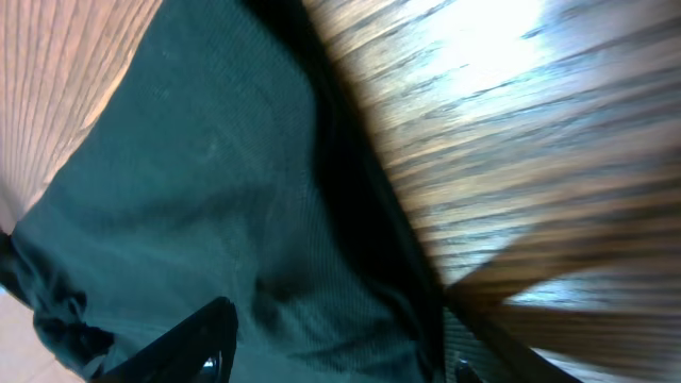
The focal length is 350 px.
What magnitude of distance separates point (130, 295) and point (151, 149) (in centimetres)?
13.4

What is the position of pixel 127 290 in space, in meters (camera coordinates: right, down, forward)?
(-0.137, 0.066, 0.223)

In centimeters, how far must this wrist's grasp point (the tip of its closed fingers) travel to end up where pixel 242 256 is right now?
3.8

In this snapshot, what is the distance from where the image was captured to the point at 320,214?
81mm

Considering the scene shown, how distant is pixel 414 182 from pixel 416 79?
0.081 feet

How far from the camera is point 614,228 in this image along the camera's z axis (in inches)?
2.55

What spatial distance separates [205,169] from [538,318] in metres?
0.110

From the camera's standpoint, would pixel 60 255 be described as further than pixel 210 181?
Yes

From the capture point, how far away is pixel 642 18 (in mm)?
52

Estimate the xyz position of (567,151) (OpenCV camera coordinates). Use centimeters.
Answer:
(4.3, -0.7, 6.4)

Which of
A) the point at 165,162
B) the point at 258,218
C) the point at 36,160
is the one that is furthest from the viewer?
the point at 36,160

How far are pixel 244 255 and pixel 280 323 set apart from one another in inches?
1.00

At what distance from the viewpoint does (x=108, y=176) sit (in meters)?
0.169

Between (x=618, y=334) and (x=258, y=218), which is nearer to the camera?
(x=618, y=334)

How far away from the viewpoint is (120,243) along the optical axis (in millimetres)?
191

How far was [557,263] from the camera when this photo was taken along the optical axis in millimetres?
74

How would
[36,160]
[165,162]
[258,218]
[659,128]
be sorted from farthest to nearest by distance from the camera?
[36,160] → [165,162] → [258,218] → [659,128]

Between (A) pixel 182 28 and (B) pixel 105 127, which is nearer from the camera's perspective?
(A) pixel 182 28

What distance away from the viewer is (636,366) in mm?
73

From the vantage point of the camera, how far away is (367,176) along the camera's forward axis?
0.279 ft

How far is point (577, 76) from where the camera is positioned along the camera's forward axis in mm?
59

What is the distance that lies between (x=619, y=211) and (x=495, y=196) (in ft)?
0.071

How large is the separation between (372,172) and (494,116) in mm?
30

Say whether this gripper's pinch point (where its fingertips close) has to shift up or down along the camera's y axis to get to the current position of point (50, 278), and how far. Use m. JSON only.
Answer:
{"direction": "down", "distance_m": 0.046}

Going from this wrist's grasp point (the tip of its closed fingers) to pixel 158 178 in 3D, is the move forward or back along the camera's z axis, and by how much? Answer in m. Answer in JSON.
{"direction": "forward", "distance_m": 0.051}

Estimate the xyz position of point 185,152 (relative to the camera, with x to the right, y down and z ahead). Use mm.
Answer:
(-55, -14, 125)

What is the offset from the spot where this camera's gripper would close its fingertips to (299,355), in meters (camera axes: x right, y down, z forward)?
(-0.011, 0.012, 0.003)
